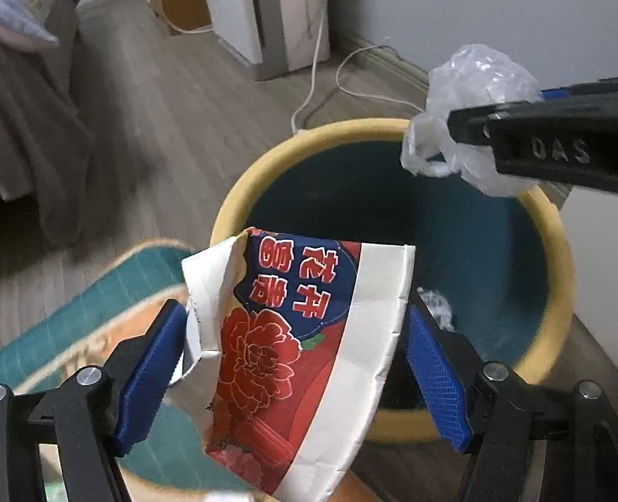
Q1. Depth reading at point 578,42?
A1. 358 mm

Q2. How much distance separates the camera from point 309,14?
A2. 778 mm

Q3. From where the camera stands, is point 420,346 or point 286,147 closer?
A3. point 420,346

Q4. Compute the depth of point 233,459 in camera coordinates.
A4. 106 mm

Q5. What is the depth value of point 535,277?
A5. 232 mm

